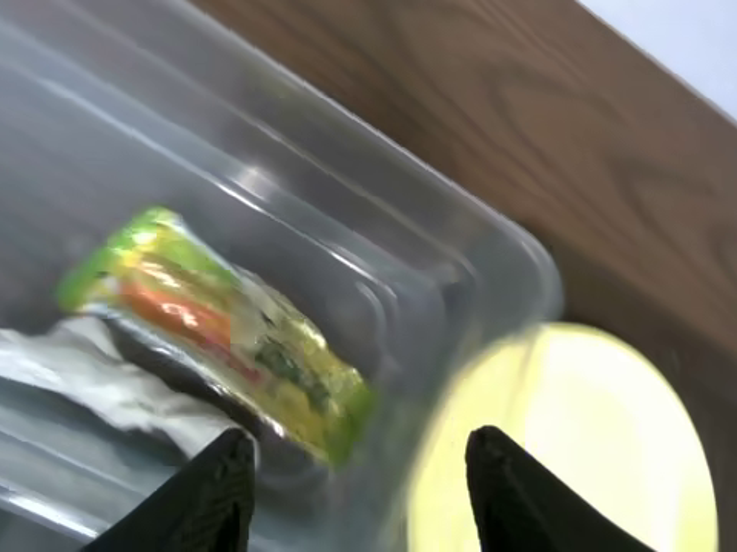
the yellow-green snack wrapper at pixel (x=223, y=328) vs the surface at (x=690, y=485) nearer = the yellow-green snack wrapper at pixel (x=223, y=328)
closer one (the surface at (x=169, y=468), the surface at (x=254, y=117)) = the surface at (x=169, y=468)
lens-to-surface at (x=370, y=137) distance = 0.275 m
farther from viewpoint the surface at (x=137, y=31) vs the surface at (x=149, y=453) = the surface at (x=137, y=31)
real distance the yellow-green snack wrapper at pixel (x=223, y=328) to the surface at (x=169, y=468) = 0.062 m
direct distance the surface at (x=39, y=522)–the surface at (x=137, y=31) = 0.222 m
the surface at (x=370, y=137) ↔ the surface at (x=149, y=453) distance = 0.189 m
est. distance the surface at (x=254, y=117) to the surface at (x=690, y=485) = 0.312 m
